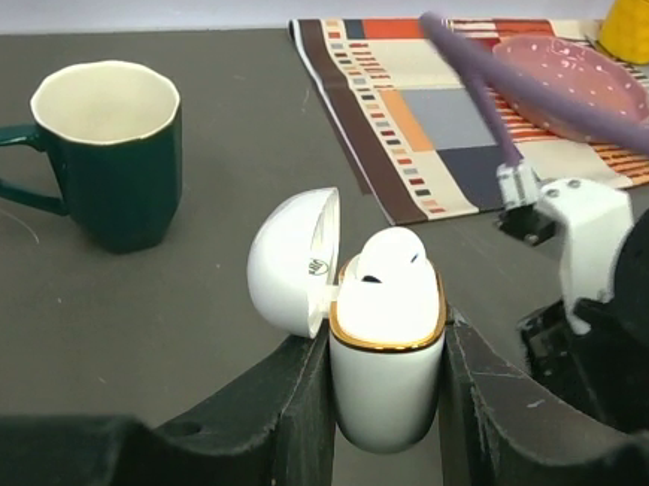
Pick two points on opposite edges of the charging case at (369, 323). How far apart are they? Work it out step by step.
True size ≈ 5.3 cm
Edges: (285, 201), (433, 416)
Size in the image = √((433 − 285)² + (416 − 201)²) = 261 px
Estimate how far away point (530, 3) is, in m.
0.830
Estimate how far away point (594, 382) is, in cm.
25.7
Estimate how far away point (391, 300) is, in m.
0.113
